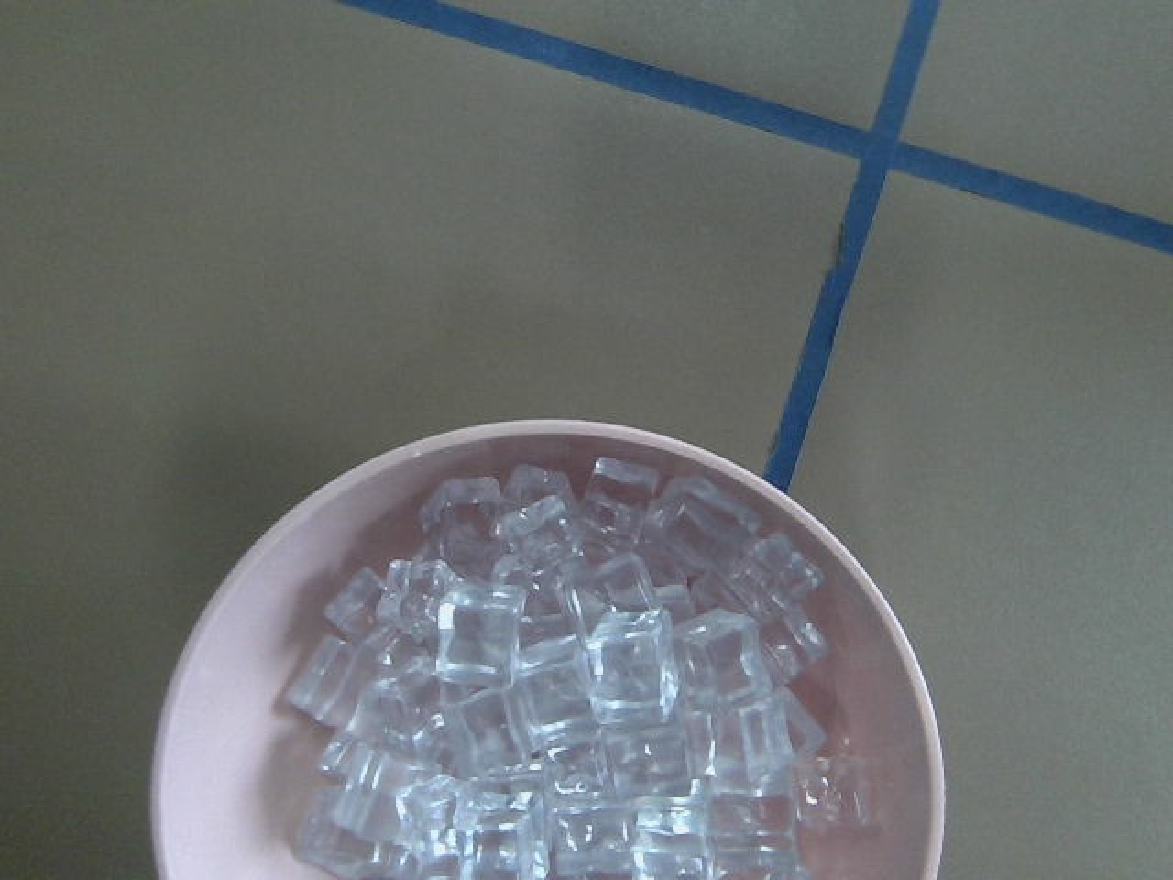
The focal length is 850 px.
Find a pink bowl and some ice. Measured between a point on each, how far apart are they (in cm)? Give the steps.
Pink bowl: pixel (233, 780), depth ~ 24.6 cm
Ice: pixel (629, 646), depth ~ 25.0 cm
Difference across the image ~ 12.1 cm
Depth difference = 25.0 - 24.6 = 0.4 cm
Straight-line distance = sqrt(difference across the image**2 + depth difference**2) = sqrt(12.1**2 + 0.4**2) = 12.1 cm
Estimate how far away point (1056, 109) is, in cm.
30.4
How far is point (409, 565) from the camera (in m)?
0.255
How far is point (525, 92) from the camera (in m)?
0.301
